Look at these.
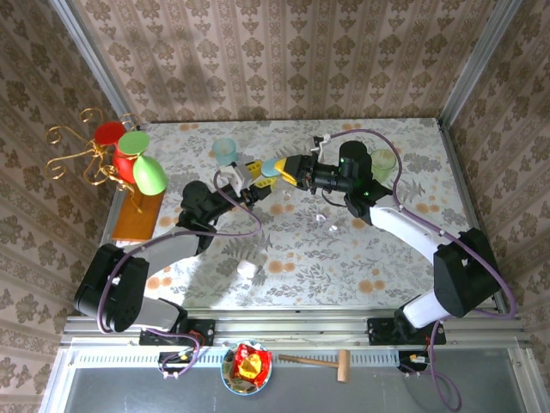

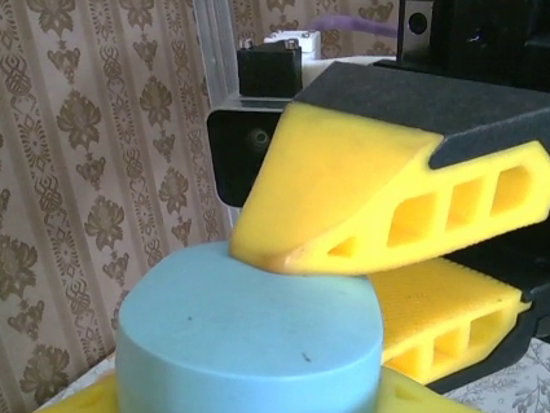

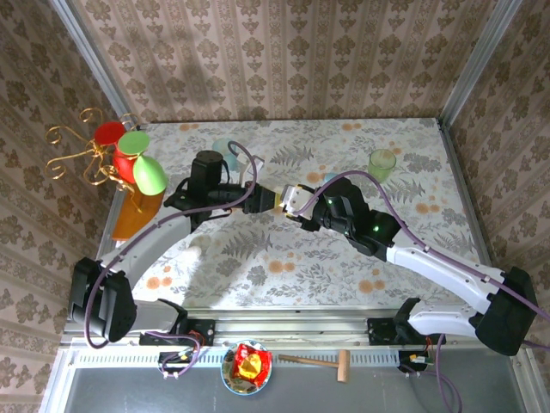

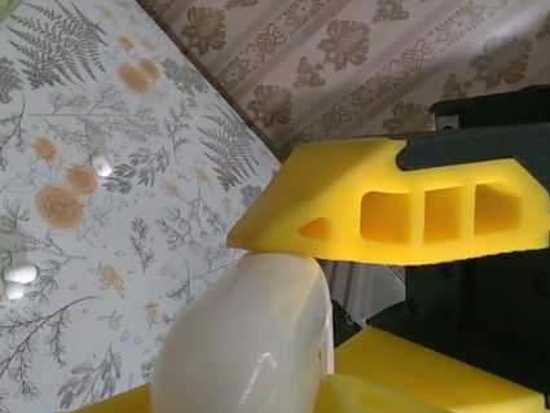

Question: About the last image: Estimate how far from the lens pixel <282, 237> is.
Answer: 101 millimeters

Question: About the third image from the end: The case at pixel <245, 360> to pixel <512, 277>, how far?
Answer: 87 millimeters

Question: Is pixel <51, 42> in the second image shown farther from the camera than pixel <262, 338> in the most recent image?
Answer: yes

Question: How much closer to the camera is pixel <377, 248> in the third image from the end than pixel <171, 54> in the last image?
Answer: 555 millimeters

